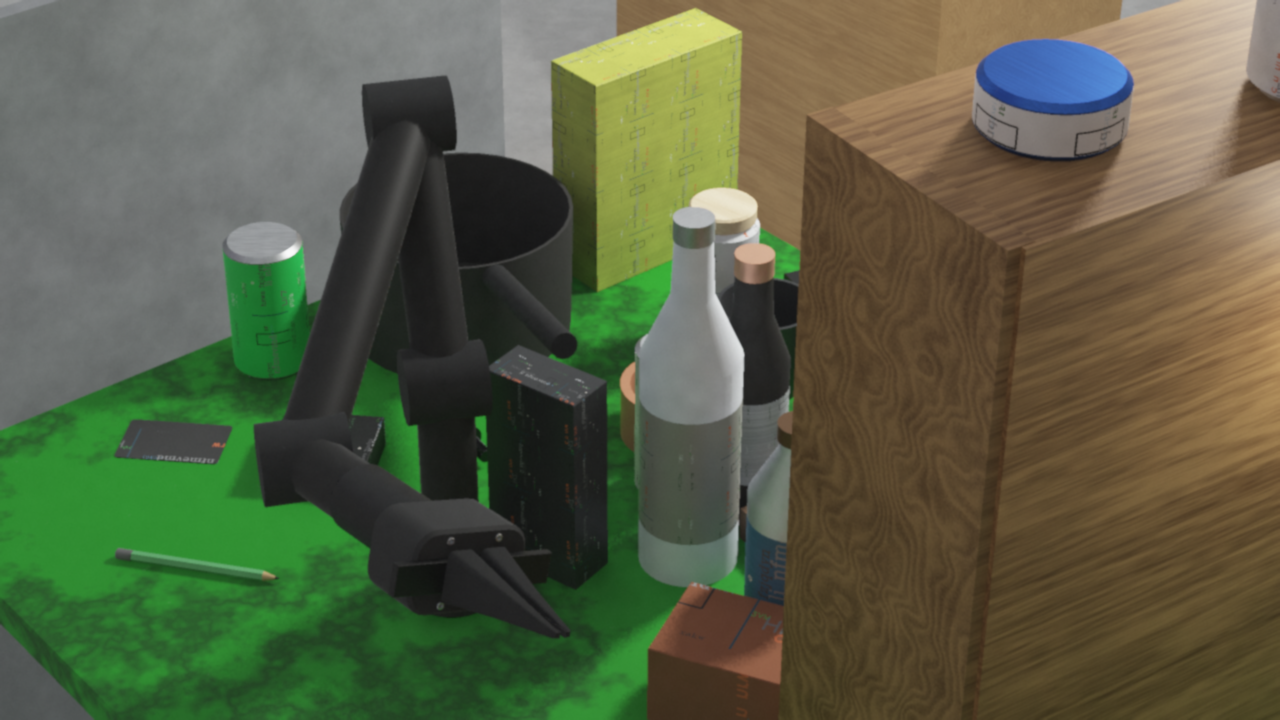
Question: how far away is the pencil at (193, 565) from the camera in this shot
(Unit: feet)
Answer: 6.2 ft

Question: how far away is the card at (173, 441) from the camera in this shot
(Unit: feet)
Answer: 6.6 ft

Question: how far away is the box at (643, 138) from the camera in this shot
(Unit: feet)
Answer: 7.1 ft

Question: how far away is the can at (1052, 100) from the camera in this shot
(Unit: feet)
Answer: 4.3 ft

